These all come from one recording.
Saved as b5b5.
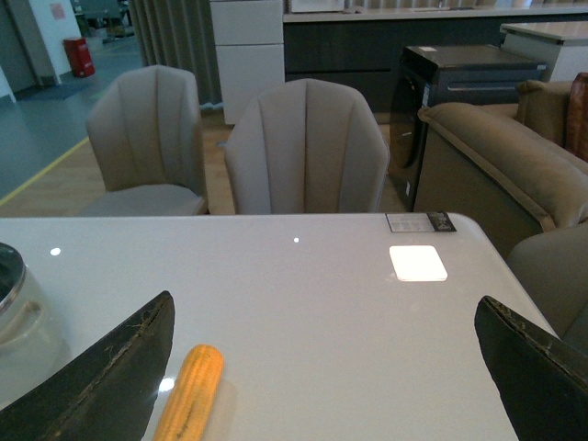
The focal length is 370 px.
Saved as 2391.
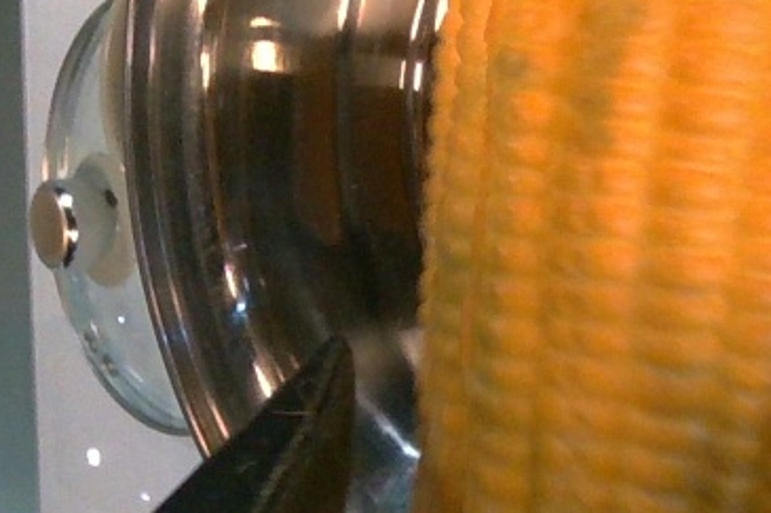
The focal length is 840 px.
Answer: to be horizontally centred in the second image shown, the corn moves left.
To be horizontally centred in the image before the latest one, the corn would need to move right.
